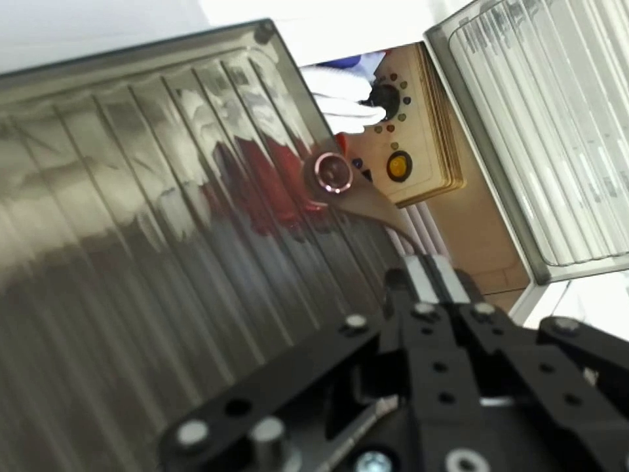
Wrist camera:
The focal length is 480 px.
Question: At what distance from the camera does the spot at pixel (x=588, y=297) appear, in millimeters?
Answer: 357 mm

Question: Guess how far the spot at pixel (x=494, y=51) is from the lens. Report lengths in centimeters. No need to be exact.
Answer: 32 cm

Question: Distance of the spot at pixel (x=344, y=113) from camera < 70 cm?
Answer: yes

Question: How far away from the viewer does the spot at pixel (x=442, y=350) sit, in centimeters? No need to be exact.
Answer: 10 cm

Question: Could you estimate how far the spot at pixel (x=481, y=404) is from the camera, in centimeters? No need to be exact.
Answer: 9 cm

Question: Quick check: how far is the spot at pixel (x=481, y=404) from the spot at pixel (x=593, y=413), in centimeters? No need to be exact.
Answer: 2 cm

